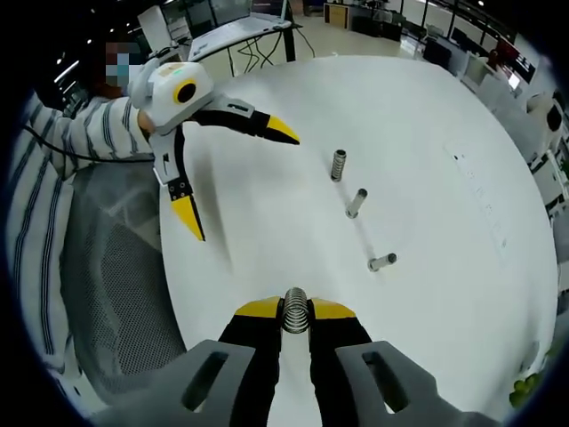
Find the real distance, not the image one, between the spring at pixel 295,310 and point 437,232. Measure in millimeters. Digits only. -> 255
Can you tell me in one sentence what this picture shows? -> A gripper with yellow-tipped jaws holds a metal coil over a white table, where a few small metal parts lie and a person in a striped top holds a second yellow-tipped gripper.
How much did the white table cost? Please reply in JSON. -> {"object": "white table", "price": null, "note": "The price can't be told from the photo."}
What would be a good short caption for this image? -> Two yellow-tipped grippers at work over a white table.
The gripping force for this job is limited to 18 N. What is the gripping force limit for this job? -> The gripping force limit is 18 N.
